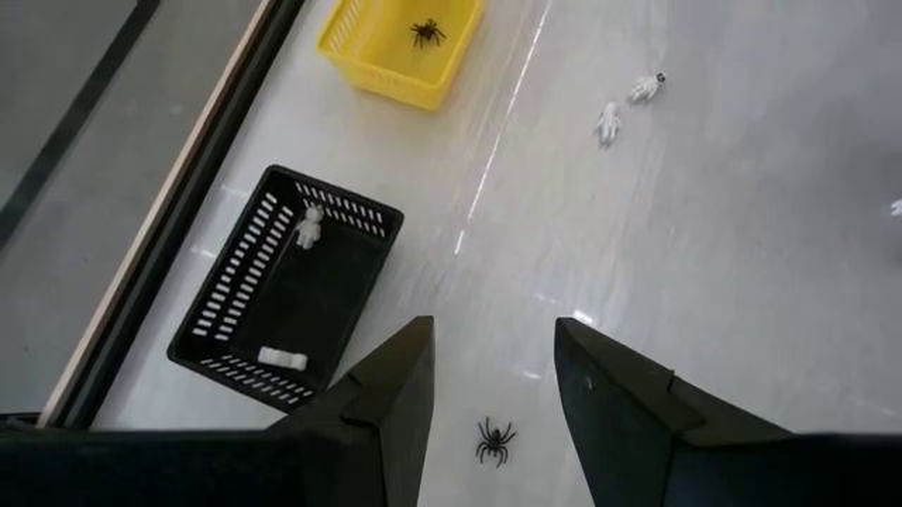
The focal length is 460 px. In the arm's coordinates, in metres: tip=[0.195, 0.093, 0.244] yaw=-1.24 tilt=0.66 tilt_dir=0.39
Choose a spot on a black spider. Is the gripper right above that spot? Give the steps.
Black spider: at (493, 440)
Where the gripper would land: (485, 383)
Error right in the picture ≈ 0.006 m
Error up in the picture ≈ -0.040 m
Picture right, in the arm's axes = (cos(yaw), sin(yaw)) = (cos(-1.24), sin(-1.24)) = (0.325, -0.946)
Picture up, in the arm's axes = (-sin(yaw), cos(yaw)) = (0.946, 0.325)
Move = error right · picture right + error up · picture up = 0.006 · (0.325, -0.946) + (-0.040) · (0.946, 0.325) = (-0.036, -0.019) m
Target = tip + move = (0.195, 0.093) + (-0.036, -0.019) = (0.159, 0.074) m
Distance to move = √((-0.036)² + (-0.019)²) = 0.041 m
Lined up (within 0.02 m)? 0.041 ≥ 0.02, so no
